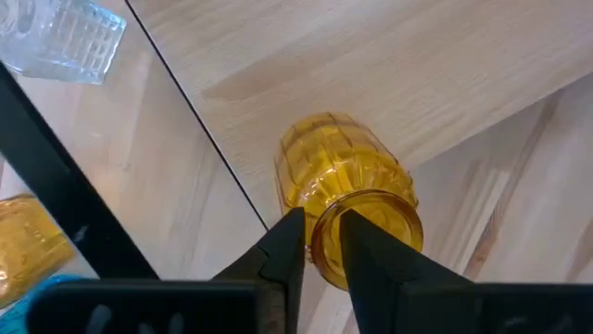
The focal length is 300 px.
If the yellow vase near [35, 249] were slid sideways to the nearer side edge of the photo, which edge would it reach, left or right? left
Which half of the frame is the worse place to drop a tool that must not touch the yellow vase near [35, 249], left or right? left
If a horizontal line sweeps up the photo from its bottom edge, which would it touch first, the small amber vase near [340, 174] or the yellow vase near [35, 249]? the yellow vase
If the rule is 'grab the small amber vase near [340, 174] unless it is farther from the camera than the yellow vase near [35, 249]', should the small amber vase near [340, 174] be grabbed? yes
